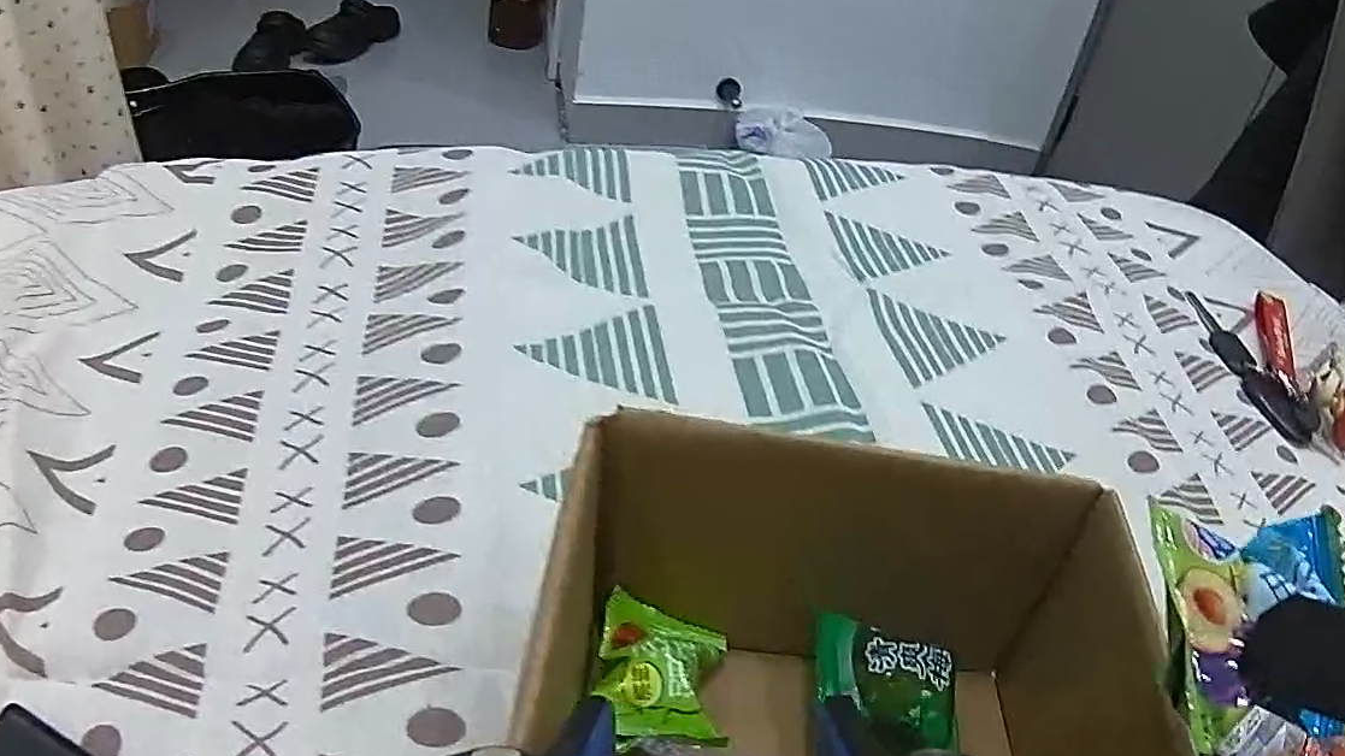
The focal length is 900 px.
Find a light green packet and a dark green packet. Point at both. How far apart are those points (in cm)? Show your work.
Light green packet: pixel (656, 668), depth ≈ 26.1 cm
Dark green packet: pixel (890, 673), depth ≈ 26.8 cm
Difference across the image ≈ 7.1 cm
Depth difference = 26.8 − 26.1 = 0.7 cm
Distance = √(difference across the image² + depth difference²) = √(7.1² + 0.7²) = 7.1 cm
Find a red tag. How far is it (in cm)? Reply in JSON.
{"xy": [1274, 331], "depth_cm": 50.6}
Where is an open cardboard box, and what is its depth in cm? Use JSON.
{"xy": [821, 507], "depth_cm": 26.1}
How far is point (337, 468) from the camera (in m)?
0.344
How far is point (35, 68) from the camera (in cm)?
53.3
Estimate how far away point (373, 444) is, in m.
0.354
